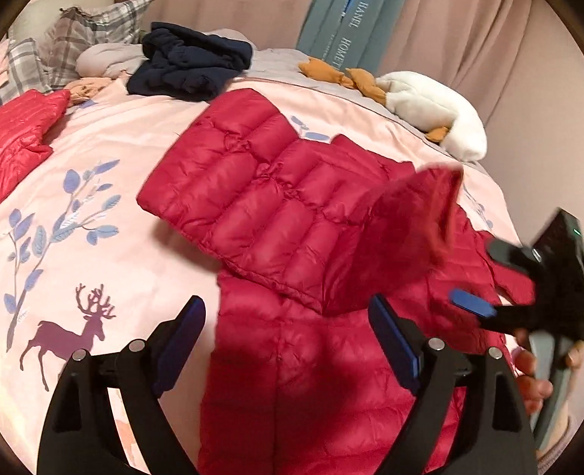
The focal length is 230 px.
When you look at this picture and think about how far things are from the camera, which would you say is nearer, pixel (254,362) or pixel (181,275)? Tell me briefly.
Pretty sure it's pixel (254,362).
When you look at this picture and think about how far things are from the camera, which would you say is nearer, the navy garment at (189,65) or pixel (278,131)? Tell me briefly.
Pixel (278,131) is nearer the lens.
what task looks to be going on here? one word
folding
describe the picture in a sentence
A red quilted garment lies partly folded on a bed with deer and leaf patterned bedding, with black gripper parts in front and a white plush goose near the curtains.
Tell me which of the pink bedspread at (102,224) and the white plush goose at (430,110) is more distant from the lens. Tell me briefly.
Looks like the white plush goose.
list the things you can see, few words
red padded garment, folded navy cloth, white plush goose, patterned bedding, curtains, black gripper
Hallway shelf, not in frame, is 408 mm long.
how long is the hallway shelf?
408 mm
